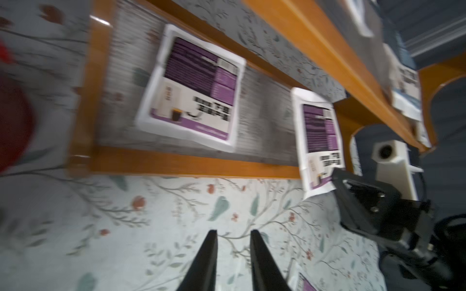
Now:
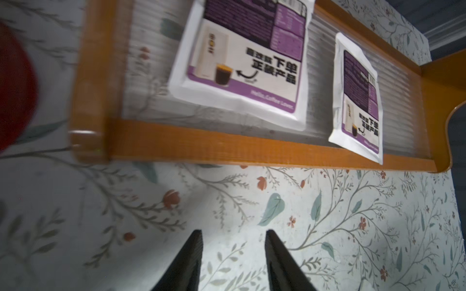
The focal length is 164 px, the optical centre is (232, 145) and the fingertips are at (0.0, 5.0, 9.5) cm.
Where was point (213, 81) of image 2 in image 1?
[169, 119]
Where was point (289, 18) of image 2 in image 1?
[225, 76]
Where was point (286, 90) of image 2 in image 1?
[222, 125]
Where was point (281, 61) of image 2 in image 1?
[218, 106]
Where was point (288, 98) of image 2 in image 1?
[223, 130]
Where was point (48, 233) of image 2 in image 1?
[39, 232]
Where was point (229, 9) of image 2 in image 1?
[182, 70]
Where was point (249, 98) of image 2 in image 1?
[195, 130]
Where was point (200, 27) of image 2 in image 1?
[161, 82]
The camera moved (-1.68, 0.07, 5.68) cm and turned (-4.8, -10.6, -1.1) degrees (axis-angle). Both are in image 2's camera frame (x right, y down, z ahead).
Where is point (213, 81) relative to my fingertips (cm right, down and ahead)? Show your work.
Match in image 1: (169, 119)
Lens distortion: small
Corrected for the turn = (169, 119) rotated by (4.8, 10.6, 1.1) degrees = (202, 105)
Disparity in y = 105 - 81 = 24 px
Pixels from centre = 105 - 145 = -40 px
Depth = (focal length * move down - pixels from centre * move ahead) / disparity = (164 * 0.07 - (-40) * 5.68) / 24 = (11.48 - (-227.2)) / 24 = 238.68 / 24 = 9.9 cm
Right of the camera: about -1.1 cm
Down from the camera: about -3.6 cm
From the fingertips = (right, down, depth) - fingertips = (-1.1, -3.6, 9.9) - (0.0, 5.0, 9.5) = (-1.1, -8.6, 0.4) cm
Between the fingers? no
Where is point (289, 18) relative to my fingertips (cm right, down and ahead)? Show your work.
Match in image 1: (225, 76)
Lens distortion: small
Corrected for the turn = (225, 76) rotated by (4.8, 10.6, 1.1) degrees = (257, 59)
Disparity in y = 59 - 18 = 41 px
Pixels from centre = 59 - 145 = -86 px
Depth = (focal length * move down - pixels from centre * move ahead) / disparity = (164 * 0.07 - (-86) * 5.68) / 41 = (11.48 - (-488.48)) / 41 = 499.96 / 41 = 12.2 cm
Right of the camera: about 4.3 cm
Down from the camera: about -8.9 cm
From the fingertips = (right, down, depth) - fingertips = (4.3, -8.9, 12.2) - (0.0, 5.0, 9.5) = (4.3, -13.9, 2.7) cm
Between the fingers? no
